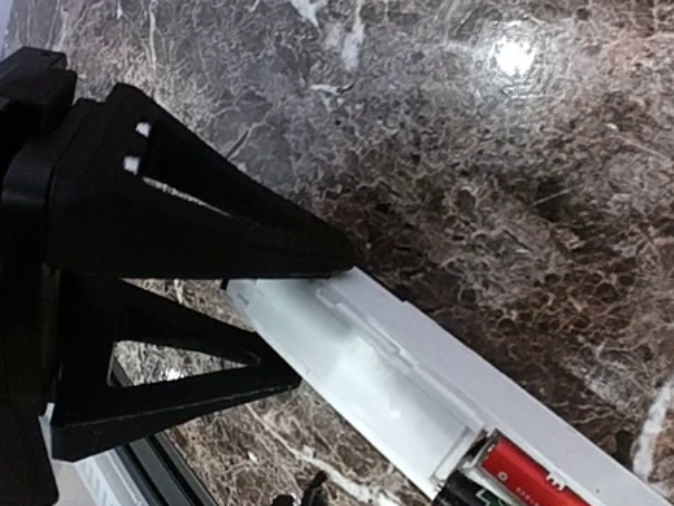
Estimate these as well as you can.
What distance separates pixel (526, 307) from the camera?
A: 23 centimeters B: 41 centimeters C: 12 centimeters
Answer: C
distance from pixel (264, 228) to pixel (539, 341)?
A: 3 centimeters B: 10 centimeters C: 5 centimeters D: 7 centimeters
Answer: D
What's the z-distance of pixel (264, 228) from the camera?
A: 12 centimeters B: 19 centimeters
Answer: A
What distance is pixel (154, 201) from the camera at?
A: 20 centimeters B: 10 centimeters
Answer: B
